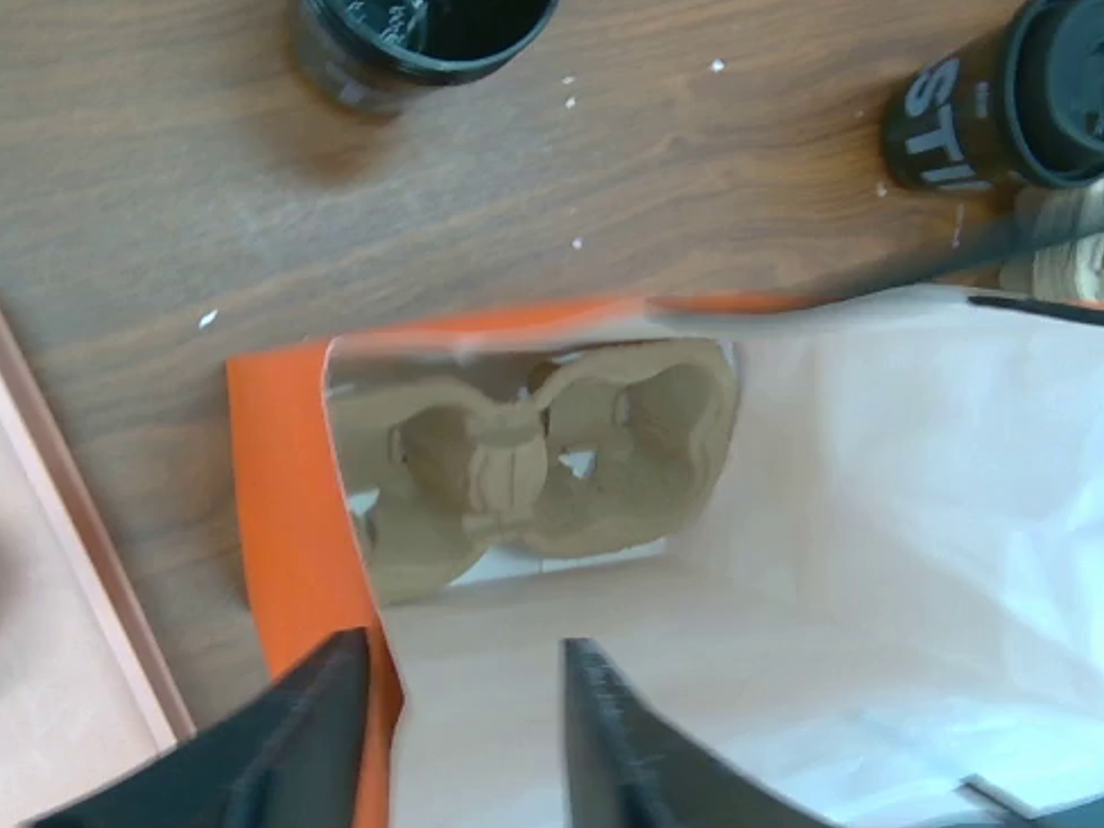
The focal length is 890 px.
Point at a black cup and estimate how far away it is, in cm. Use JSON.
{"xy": [1044, 105], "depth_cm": 38.1}
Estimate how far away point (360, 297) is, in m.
0.387
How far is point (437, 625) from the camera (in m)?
0.376
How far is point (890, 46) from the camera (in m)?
0.472
